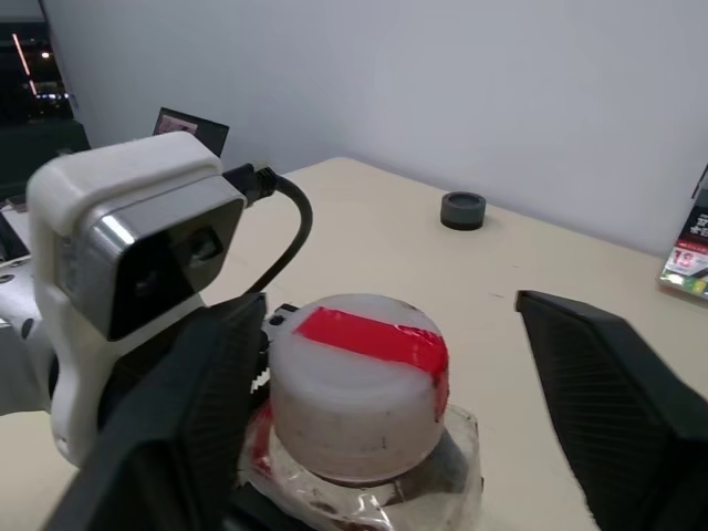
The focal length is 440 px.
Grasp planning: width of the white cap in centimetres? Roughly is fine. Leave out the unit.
4
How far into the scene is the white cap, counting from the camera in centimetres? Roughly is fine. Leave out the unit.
9
